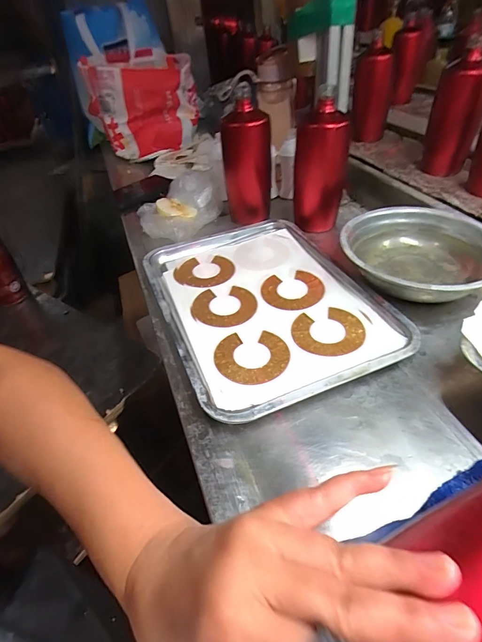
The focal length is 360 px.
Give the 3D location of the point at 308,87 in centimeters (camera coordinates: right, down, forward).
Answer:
(13.8, -47.8, 74.0)

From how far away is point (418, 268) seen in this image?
50.5 cm

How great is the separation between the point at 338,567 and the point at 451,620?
4.4 cm

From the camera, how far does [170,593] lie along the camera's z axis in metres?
0.17

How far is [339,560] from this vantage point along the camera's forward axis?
0.16 meters

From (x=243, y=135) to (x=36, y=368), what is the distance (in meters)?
0.48

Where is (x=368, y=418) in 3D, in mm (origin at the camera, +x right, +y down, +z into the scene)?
(124, 95, 352)

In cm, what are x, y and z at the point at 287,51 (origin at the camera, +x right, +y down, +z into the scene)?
(8.4, -48.4, 65.1)

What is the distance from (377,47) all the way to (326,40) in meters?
0.34

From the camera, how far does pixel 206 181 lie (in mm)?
691

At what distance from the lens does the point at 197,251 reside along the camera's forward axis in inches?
22.78

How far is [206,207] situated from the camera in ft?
2.21

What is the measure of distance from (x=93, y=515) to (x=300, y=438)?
0.618 feet

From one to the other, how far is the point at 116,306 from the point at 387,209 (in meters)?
1.39

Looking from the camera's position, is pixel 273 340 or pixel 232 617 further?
pixel 273 340

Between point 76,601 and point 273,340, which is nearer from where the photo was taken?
point 76,601

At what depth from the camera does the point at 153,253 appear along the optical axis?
0.56m

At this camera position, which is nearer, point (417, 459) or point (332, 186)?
point (417, 459)

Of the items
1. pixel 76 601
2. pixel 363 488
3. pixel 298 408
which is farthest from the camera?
pixel 298 408

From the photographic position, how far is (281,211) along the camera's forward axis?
0.77 meters

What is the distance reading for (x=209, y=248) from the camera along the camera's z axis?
585 millimetres

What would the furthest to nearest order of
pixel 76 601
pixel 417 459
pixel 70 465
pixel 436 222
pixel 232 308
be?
pixel 436 222
pixel 232 308
pixel 417 459
pixel 76 601
pixel 70 465

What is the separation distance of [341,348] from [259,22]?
138.3 cm
